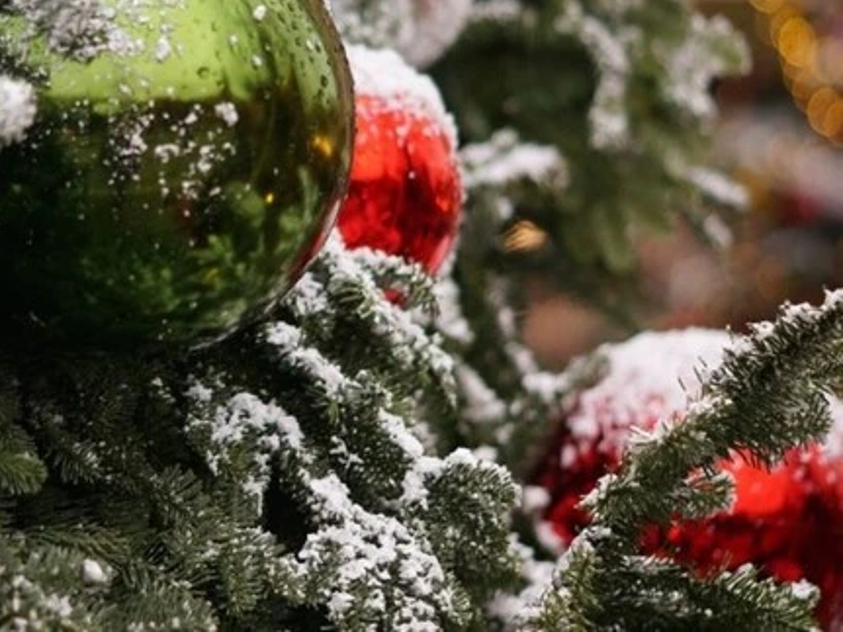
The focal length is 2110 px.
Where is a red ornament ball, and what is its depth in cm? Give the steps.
Location: (401, 163)
Edges: (386, 51), (413, 261)
Size in pixels = √((413 - 386)² + (261 - 51)²) = 212 px
True size ≈ 8.1 cm
Depth = focal length × true size / size in pixels = 2110 × 8.1 / 212 = 80.6 cm
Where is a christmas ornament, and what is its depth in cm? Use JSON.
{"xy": [163, 122], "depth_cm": 66.7}
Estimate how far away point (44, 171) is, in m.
0.669
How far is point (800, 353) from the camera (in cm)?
69.3
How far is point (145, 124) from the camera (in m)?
0.666
